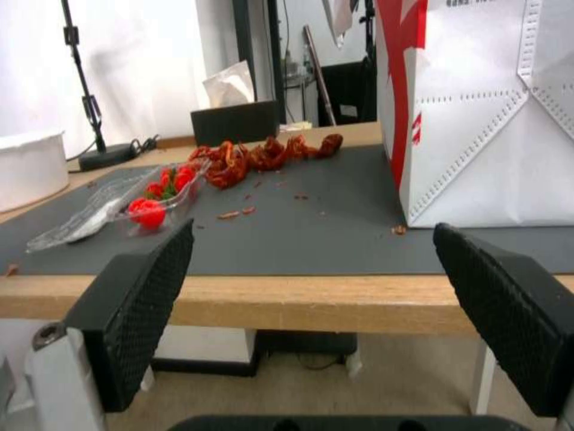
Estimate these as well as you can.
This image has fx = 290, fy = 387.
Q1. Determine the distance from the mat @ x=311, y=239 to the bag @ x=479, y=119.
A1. 0.182 m

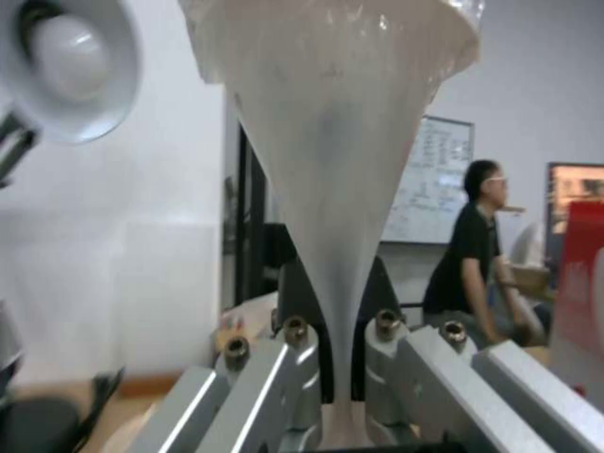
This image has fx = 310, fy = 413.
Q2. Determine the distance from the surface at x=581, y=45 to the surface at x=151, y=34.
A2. 4.196 m

